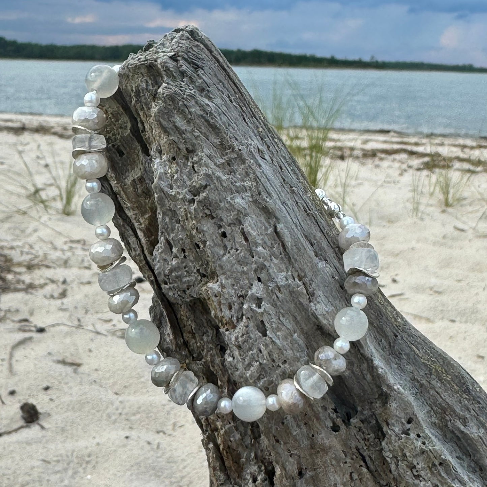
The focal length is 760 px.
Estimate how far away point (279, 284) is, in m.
0.170
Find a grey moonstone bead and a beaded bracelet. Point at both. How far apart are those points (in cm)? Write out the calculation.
Grey moonstone bead: pixel (206, 400), depth ≈ 17.8 cm
Beaded bracelet: pixel (148, 330), depth ≈ 19.1 cm
Difference in the image plane ≈ 2.1 cm
Depth difference = 19.1 - 17.8 = 1.3 cm
Straight-line distance = √(difference in the image plane² + depth difference²) = √(2.1² + 1.3²) = 2.5 cm
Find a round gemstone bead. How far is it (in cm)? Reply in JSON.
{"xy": [249, 403], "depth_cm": 17.1}
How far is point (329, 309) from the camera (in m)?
0.175
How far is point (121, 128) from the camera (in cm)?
18.4
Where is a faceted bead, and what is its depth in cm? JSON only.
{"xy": [361, 284], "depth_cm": 17.8}
